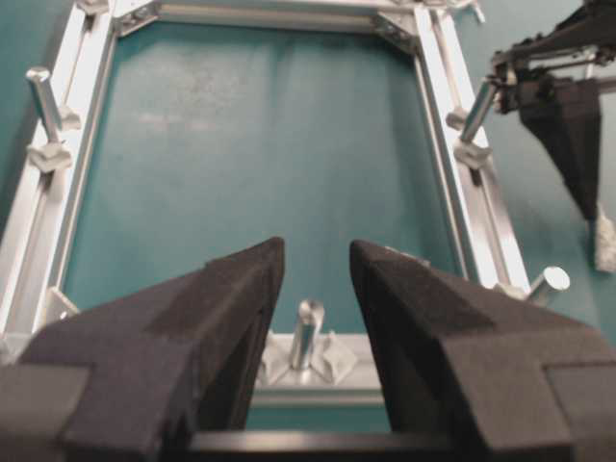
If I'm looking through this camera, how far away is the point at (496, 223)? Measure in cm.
38.3
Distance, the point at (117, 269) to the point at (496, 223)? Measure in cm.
23.4
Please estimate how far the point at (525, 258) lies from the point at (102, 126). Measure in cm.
30.3
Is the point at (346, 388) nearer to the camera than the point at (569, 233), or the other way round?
point at (346, 388)
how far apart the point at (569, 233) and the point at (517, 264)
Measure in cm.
7.9
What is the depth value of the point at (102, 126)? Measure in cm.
43.2
